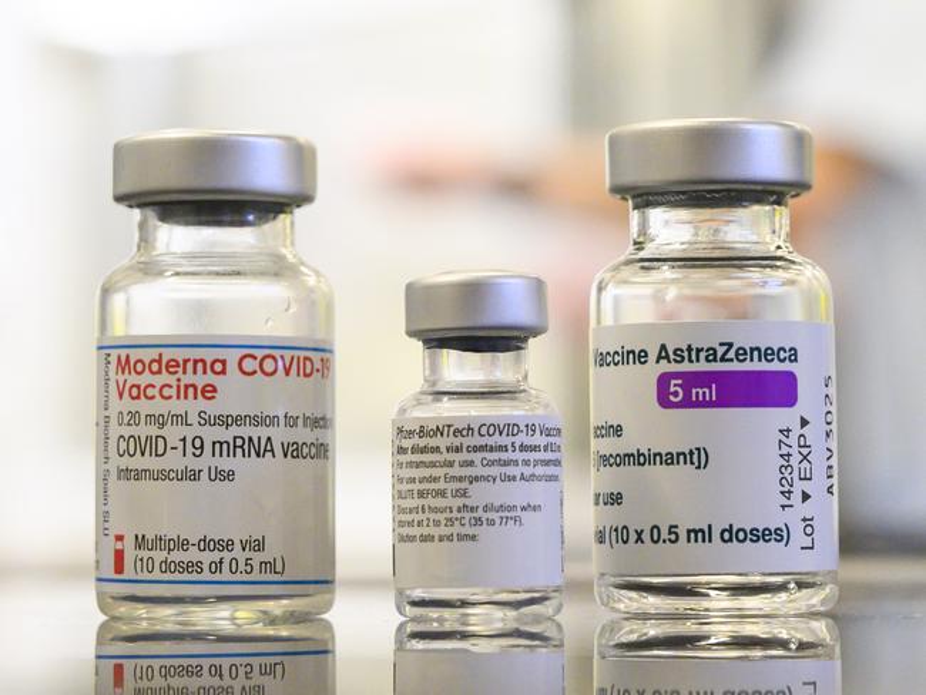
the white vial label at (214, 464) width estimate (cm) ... 2
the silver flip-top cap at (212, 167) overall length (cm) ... 2
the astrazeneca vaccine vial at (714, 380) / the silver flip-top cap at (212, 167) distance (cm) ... 5
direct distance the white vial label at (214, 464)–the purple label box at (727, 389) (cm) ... 5
